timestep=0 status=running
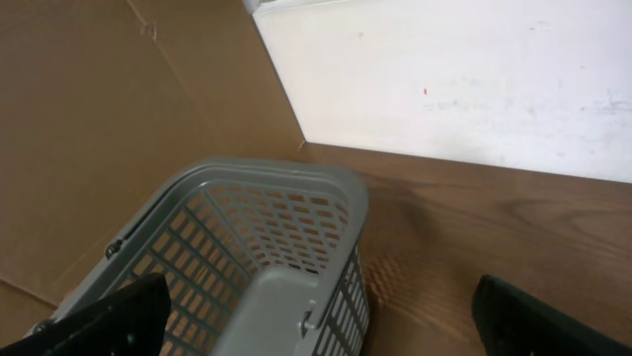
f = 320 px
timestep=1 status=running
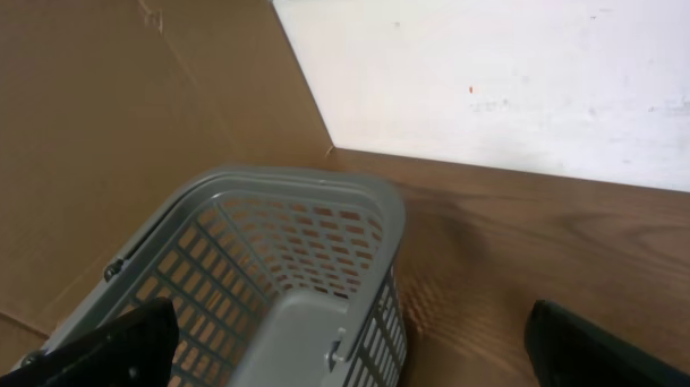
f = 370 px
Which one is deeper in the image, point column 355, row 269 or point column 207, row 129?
Probably point column 207, row 129.
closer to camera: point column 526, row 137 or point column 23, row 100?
I'd say point column 23, row 100.
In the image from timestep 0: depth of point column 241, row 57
Depth: 66.1 cm.
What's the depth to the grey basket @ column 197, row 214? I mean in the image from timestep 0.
It's roughly 47.9 cm from the lens.
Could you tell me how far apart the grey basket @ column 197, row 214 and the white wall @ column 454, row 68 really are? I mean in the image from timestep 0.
It comes to 48.2 cm.
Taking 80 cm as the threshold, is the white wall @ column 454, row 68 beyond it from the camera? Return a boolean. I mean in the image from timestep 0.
False
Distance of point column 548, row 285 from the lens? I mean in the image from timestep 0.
Around 46.5 cm.
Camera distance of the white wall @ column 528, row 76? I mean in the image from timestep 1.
Maybe 53.7 cm.
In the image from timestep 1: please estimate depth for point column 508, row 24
The depth is 49.9 cm.
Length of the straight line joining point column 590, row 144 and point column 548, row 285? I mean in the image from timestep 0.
~24.5 cm
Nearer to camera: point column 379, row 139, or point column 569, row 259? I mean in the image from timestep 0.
Point column 569, row 259 is in front.
